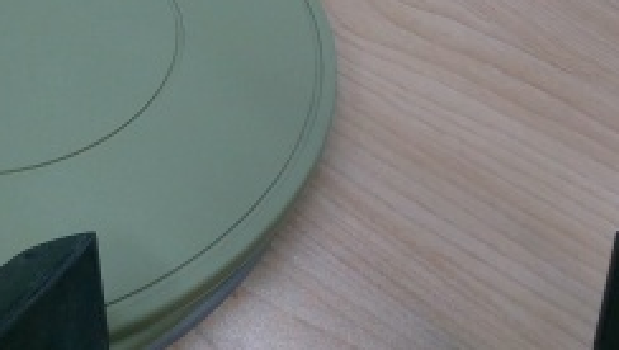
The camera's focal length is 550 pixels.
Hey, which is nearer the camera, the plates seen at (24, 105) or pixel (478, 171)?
plates seen at (24, 105)
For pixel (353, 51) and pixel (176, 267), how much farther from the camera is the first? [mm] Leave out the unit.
58
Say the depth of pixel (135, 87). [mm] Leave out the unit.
129
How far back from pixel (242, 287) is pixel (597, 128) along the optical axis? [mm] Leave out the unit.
45
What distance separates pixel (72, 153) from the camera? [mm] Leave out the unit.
117
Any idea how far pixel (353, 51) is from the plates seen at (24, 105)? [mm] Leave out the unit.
94
